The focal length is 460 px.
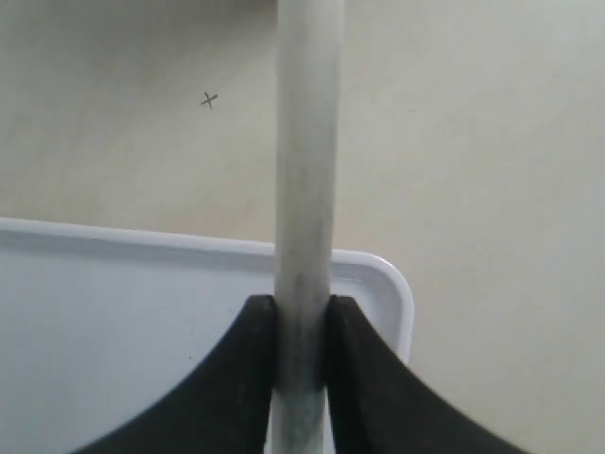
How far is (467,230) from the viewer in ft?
0.826

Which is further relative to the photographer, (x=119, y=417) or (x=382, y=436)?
(x=119, y=417)

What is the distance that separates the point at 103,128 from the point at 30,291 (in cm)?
9.3

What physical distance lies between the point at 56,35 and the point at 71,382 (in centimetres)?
17.8

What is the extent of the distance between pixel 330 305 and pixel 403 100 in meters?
0.161

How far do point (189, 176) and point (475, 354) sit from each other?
183 mm

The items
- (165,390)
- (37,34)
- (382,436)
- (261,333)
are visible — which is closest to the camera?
(382,436)

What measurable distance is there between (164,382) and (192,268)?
64 mm

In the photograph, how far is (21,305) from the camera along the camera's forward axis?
0.796 feet

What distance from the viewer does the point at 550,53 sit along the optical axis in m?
0.244

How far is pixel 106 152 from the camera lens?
0.238 metres

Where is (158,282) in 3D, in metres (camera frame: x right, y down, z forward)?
(-0.075, 0.040, 0.245)

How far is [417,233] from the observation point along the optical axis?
0.822 ft

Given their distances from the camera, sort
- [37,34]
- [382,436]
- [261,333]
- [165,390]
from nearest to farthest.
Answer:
[382,436]
[261,333]
[37,34]
[165,390]

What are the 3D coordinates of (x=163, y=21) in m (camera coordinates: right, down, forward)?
(-0.068, -0.091, 0.232)

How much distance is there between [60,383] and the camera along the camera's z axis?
0.248 meters

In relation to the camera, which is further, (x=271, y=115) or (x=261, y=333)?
(x=271, y=115)

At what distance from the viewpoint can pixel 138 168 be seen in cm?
23.9

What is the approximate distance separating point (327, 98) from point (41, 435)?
256 mm

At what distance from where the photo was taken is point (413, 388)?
77 mm

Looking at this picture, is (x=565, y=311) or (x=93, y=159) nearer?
(x=93, y=159)

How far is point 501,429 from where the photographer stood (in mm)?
265

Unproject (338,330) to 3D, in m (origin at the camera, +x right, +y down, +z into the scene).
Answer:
(0.008, 0.026, 0.098)
